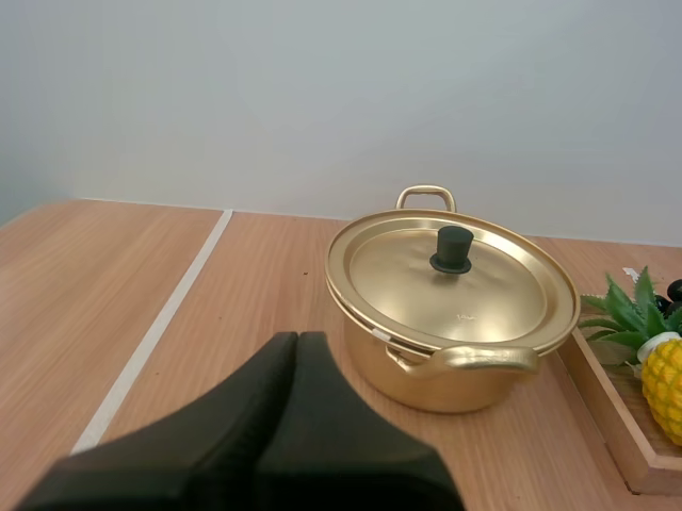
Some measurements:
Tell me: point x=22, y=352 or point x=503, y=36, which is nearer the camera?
Point x=22, y=352.

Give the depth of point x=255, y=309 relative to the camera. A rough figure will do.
35 cm.

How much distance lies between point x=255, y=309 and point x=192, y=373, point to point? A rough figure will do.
8 cm.

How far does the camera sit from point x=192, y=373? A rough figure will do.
29 cm.

